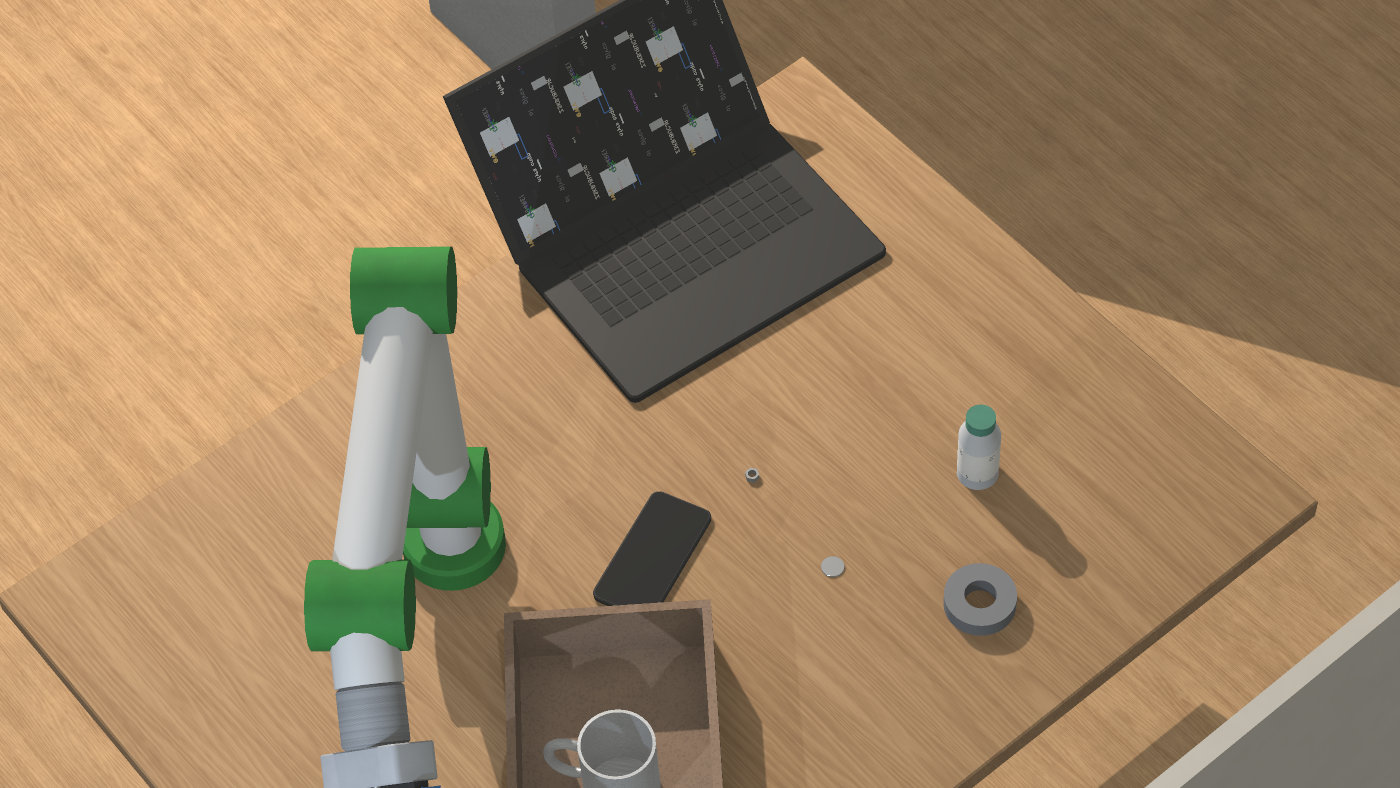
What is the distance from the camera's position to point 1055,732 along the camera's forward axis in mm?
3856

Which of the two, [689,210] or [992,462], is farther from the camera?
[689,210]

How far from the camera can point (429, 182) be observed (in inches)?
173.01

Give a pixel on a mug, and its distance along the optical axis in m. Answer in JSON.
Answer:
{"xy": [611, 752], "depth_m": 2.982}

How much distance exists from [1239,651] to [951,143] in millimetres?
892

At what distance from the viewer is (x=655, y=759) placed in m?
2.908

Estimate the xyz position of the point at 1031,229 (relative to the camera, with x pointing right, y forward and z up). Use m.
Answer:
(0.457, 4.304, 0.227)

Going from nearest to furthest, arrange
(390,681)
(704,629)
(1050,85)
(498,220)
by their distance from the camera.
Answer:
(390,681), (704,629), (498,220), (1050,85)

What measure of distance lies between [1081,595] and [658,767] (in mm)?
465

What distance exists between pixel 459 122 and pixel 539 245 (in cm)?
16.7

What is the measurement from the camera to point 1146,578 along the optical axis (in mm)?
3091

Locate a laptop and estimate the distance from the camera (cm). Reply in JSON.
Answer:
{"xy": [653, 189], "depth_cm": 338.2}

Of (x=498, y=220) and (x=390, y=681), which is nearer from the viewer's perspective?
(x=390, y=681)

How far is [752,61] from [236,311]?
829 mm

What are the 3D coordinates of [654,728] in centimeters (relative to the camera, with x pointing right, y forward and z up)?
(-4.4, 301.4, -32.3)

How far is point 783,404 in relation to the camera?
322.8 cm

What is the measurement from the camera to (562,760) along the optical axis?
299.8 cm

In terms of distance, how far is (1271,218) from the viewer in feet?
14.101

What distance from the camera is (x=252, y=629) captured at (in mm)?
3099
